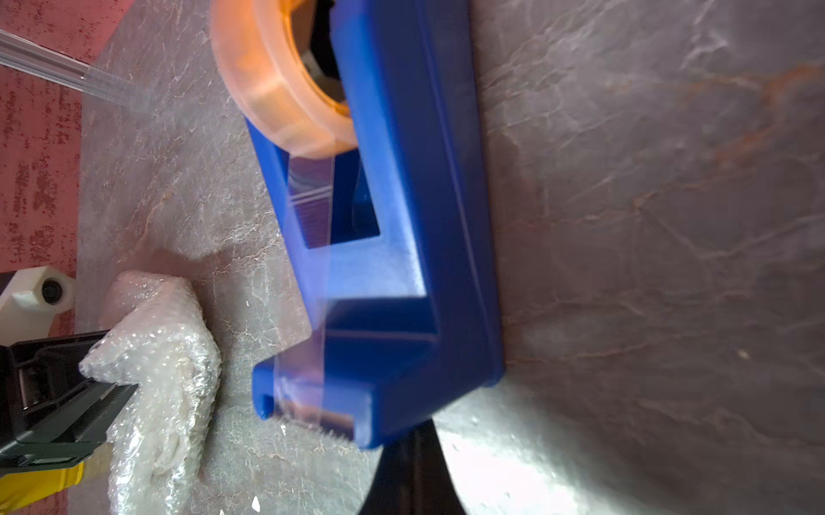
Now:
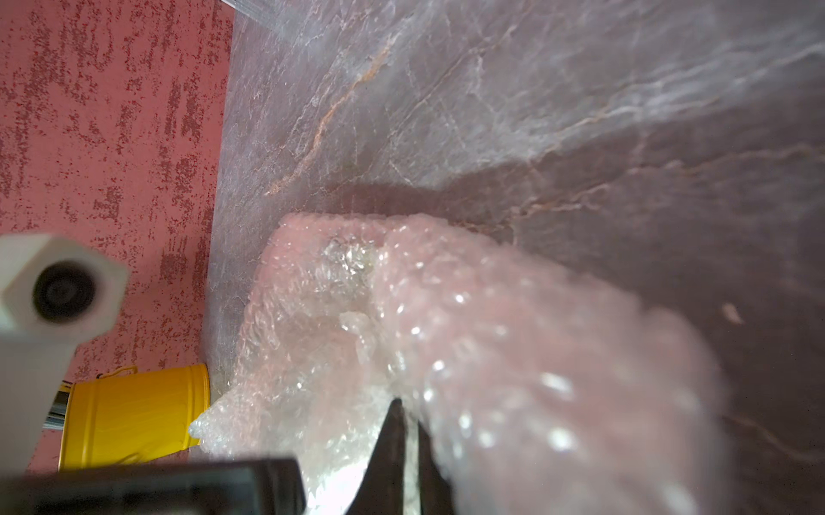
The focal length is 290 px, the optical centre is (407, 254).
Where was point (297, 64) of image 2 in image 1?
[131, 171]
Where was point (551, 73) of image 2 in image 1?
[218, 218]
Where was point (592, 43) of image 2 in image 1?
[225, 210]
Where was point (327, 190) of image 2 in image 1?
[153, 261]
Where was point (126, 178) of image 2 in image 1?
out of view
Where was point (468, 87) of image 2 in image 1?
[200, 216]
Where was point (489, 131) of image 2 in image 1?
[206, 238]
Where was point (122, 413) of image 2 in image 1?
out of view
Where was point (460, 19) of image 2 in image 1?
[196, 182]
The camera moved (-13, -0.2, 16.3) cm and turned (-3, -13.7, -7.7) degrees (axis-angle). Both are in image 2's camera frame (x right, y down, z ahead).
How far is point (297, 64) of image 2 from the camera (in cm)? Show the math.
Match in image 1: (131, 171)
Lens distortion: small, but non-square pixels can throw off triangulation
Depth: about 23.7 cm
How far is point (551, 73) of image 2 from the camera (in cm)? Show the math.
Match in image 1: (218, 218)
Lens distortion: small, but non-square pixels can throw off triangulation
Depth: about 9.0 cm
